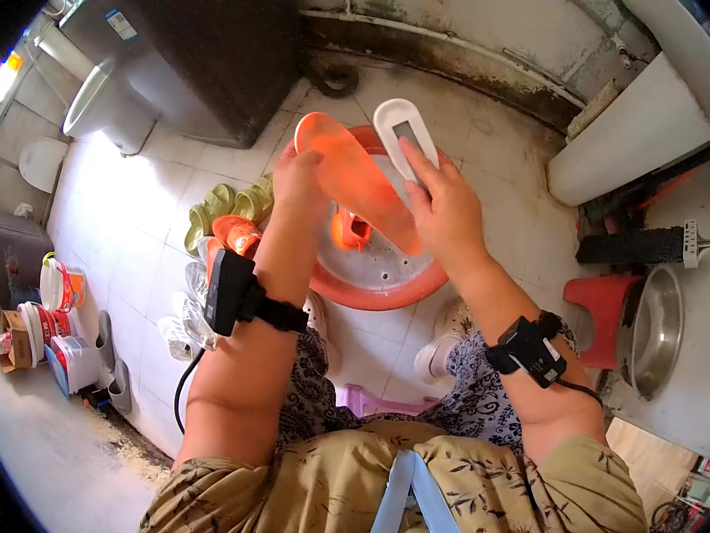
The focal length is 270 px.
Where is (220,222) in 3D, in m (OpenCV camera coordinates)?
(-0.383, -0.123, 0.705)

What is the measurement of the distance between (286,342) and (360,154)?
0.801 ft

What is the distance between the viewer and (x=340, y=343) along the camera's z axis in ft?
2.481

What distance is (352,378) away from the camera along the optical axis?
74.7 cm

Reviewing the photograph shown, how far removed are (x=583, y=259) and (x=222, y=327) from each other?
105.5 cm

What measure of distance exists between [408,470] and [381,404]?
0.571 metres

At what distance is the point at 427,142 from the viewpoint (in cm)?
26.6

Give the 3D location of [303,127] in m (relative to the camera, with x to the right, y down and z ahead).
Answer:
(-0.062, -0.162, 0.287)

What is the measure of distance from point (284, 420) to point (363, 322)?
0.473m

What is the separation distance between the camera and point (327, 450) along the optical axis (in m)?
0.213

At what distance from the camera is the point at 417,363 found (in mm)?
718

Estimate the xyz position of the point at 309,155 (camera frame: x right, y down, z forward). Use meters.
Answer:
(-0.051, -0.120, 0.277)

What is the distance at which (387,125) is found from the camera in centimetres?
25.9

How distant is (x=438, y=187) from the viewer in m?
0.247

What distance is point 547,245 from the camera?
74.0 centimetres

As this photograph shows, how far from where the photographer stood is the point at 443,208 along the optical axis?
0.245 m
